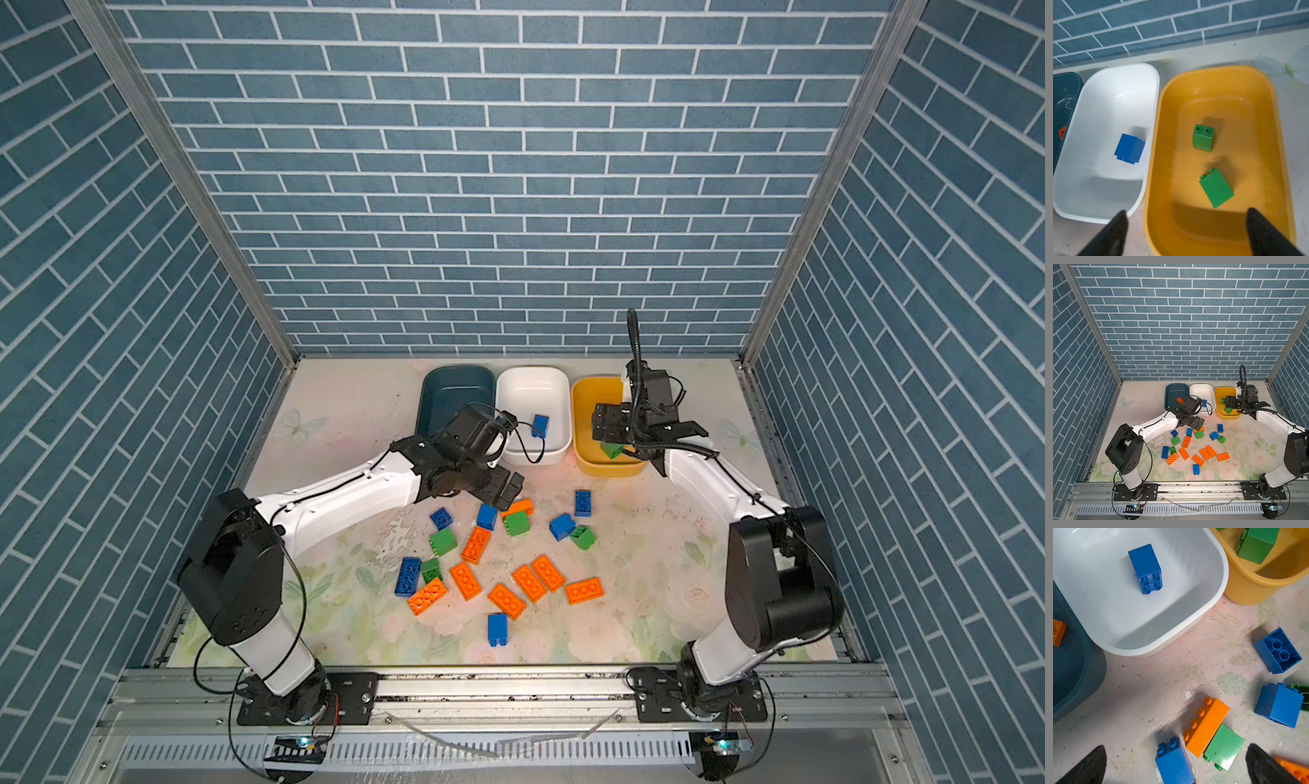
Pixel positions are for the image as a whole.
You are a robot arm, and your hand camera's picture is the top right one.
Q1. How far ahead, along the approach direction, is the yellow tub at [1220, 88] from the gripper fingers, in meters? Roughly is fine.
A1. 0.20

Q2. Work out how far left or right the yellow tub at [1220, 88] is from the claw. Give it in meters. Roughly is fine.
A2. 0.07 to the right

